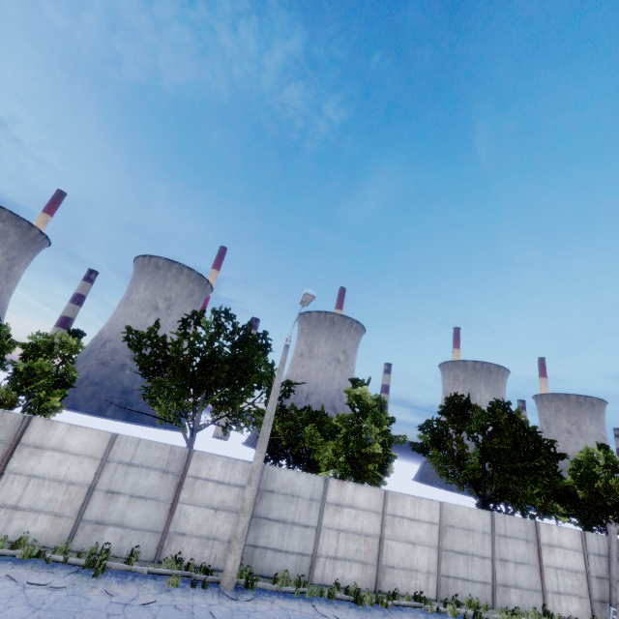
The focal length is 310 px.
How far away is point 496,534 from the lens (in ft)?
49.0

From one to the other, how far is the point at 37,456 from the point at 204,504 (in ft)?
20.0

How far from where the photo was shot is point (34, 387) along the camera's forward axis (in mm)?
15648

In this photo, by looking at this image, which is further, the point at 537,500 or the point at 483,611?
the point at 537,500

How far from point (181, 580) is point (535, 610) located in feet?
48.4

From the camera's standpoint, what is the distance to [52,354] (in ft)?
54.2

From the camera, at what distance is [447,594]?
524 inches

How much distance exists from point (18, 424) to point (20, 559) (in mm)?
4149

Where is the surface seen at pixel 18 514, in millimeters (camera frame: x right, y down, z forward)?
(-9684, 6816, 10312)

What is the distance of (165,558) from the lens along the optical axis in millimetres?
10852

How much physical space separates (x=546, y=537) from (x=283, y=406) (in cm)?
1509

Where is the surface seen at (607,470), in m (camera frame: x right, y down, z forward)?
(32.18, 17.37, 33.38)

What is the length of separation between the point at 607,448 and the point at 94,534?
46.9m

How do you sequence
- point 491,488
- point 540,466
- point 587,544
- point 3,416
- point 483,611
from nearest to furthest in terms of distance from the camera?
point 3,416
point 483,611
point 587,544
point 540,466
point 491,488

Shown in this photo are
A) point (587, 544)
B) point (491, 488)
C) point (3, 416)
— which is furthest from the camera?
point (491, 488)

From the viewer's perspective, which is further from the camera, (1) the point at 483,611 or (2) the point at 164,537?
(1) the point at 483,611

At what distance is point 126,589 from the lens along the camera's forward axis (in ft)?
29.3

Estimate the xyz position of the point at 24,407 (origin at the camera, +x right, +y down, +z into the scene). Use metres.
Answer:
(-13.87, 4.78, 15.07)

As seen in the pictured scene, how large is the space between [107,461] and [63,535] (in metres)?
2.39

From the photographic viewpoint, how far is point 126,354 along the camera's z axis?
77500 millimetres

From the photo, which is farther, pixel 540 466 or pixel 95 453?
pixel 540 466

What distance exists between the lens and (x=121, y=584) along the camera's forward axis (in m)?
9.20

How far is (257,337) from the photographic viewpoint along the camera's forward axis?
18.4 meters
